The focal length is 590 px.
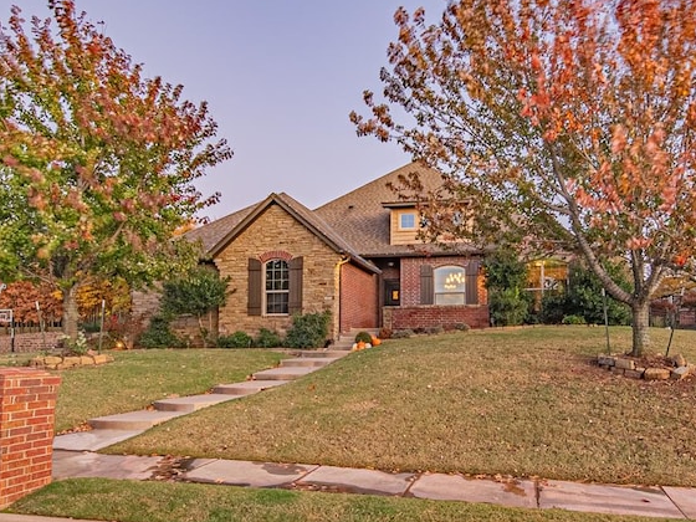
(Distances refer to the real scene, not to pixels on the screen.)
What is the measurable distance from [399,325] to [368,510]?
15760mm

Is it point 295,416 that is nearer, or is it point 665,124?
point 665,124

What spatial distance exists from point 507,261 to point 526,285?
6.78 feet

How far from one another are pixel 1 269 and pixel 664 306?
20.6 metres

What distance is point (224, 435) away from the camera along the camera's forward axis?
7663 mm

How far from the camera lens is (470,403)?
323 inches

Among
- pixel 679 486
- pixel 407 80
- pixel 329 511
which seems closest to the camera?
pixel 329 511

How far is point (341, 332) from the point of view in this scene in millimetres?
18278

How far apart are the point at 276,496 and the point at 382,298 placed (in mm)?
17357

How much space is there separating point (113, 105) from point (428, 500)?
10.1 m

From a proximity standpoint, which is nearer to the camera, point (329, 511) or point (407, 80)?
point (329, 511)

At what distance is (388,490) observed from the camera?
18.4ft

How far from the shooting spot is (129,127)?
39.4ft

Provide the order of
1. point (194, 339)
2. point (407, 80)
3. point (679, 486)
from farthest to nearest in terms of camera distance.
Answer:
point (194, 339) > point (407, 80) > point (679, 486)

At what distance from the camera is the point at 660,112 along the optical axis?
689 centimetres

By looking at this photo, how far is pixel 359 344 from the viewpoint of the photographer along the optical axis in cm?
1606

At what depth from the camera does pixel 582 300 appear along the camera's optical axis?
1847cm

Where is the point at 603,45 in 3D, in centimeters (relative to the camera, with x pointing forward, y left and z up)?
(566, -245, 207)

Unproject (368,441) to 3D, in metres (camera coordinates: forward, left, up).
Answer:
(7.19, -0.25, -2.21)

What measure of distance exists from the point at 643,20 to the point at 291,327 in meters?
14.4

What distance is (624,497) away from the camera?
5.42 meters

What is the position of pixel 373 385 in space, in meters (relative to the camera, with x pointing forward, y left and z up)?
(9.43, -0.41, -2.00)

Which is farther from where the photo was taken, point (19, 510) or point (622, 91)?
point (622, 91)
